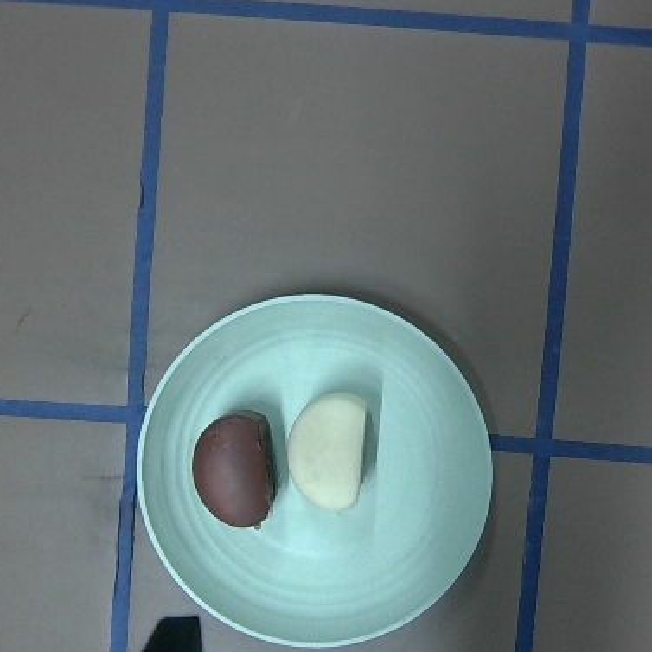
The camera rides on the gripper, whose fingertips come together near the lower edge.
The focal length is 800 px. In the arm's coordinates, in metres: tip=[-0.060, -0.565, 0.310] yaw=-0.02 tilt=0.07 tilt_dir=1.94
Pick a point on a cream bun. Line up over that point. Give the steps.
Cream bun: pixel (331, 452)
Going straight down, the gripper lands at: (416, 423)
Offset right in the image ≈ -0.047 m
Offset up in the image ≈ -0.010 m
Image right, in the arm's axes = (cos(yaw), sin(yaw)) = (cos(-0.02), sin(-0.02)) = (1.000, -0.020)
Image up, in the arm's axes = (-sin(yaw), cos(yaw)) = (0.020, 1.000)
Move = offset right · image right + offset up · image up = -0.047 · (1.000, -0.020) + (-0.010) · (0.020, 1.000) = (-0.047, -0.009) m
Target = tip + move = (-0.060, -0.565) + (-0.047, -0.009) = (-0.107, -0.574) m
Length of the move = √((-0.047)² + (-0.009)²) = 0.048 m
Lined up already (within 0.02 m)? 0.048 ≥ 0.02, so no
